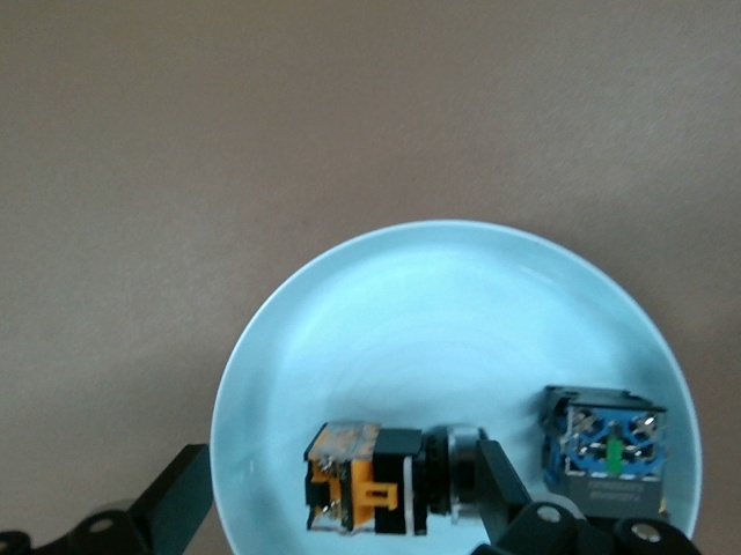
Question: Does nudging the boxy orange switch at x=361, y=496 on its left side, as the camera sees it, move it farther or closer, relative to the blue-green switch at x=613, y=454?
(1) farther
(2) closer
Answer: 2

Question: If you listed the objects in the order a Hebrew reader scans a line, which comes first, the blue-green switch at x=613, y=454 or the boxy orange switch at x=361, y=496?
(1) the boxy orange switch
(2) the blue-green switch
Answer: 2

